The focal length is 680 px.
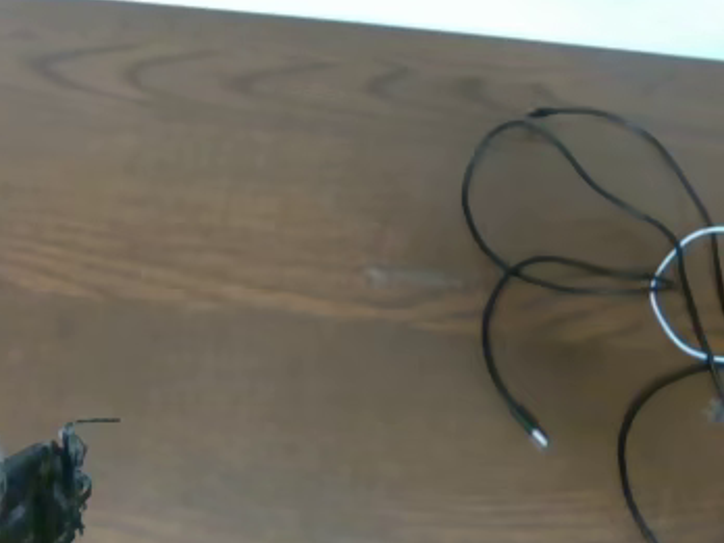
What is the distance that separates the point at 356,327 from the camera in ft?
1.794

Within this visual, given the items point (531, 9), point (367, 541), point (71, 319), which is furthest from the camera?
point (531, 9)

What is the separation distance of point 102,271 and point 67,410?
0.387 ft

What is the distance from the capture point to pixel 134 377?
0.525 m

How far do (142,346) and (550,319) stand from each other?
0.327 meters

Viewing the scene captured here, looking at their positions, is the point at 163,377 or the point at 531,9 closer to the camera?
the point at 163,377

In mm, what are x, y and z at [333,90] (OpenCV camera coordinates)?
(-27, -181, 674)

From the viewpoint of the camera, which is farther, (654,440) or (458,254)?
(458,254)

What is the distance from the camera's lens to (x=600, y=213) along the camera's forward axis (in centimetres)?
60.5

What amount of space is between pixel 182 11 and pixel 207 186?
0.774 feet

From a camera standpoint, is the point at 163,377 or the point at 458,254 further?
the point at 458,254

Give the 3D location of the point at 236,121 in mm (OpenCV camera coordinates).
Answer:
(-119, -143, 651)

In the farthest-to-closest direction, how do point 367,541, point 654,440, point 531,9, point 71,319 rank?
1. point 531,9
2. point 71,319
3. point 654,440
4. point 367,541

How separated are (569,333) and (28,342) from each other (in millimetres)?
428

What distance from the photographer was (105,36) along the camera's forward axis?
0.705 metres

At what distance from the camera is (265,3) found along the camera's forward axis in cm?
71.7

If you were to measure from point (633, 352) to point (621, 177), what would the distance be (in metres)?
0.180

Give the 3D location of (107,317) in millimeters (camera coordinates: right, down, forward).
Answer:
(-201, 36, 549)

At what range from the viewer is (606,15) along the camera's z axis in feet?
2.226

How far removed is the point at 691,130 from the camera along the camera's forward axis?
658 mm

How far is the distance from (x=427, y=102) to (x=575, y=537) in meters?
0.416

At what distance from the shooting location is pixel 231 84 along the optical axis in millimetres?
676

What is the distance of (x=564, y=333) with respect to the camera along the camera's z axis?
545 millimetres
